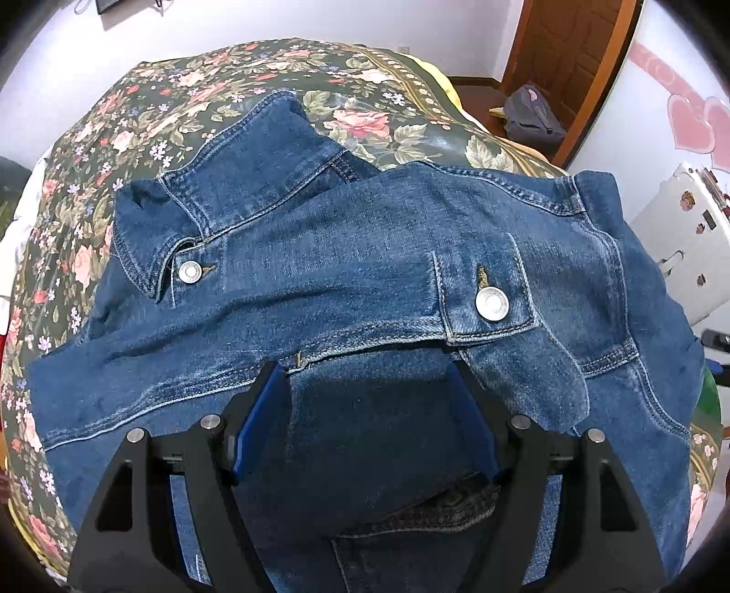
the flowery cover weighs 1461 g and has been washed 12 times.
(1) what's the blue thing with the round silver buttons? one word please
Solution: jacket
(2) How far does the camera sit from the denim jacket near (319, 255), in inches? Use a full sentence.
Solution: The picture puts the denim jacket near (319, 255) at a depth of 6.2 in.
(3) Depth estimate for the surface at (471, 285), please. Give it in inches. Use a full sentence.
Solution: In camera coordinates, the surface at (471, 285) has a depth of 4.8 in.
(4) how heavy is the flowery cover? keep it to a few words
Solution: 1461 g
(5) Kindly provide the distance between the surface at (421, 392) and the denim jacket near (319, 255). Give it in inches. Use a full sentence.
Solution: The segment joining the surface at (421, 392) and the denim jacket near (319, 255) has a length of 3.6 in.
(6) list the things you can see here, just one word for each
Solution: jacket, bedspread, bag, door, hearts, gripper
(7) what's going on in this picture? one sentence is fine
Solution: a robot gripper with black and blue jaws is held over a blue denim jacket lying on a floral bedspread, with a dark bag near a brown door in the background.
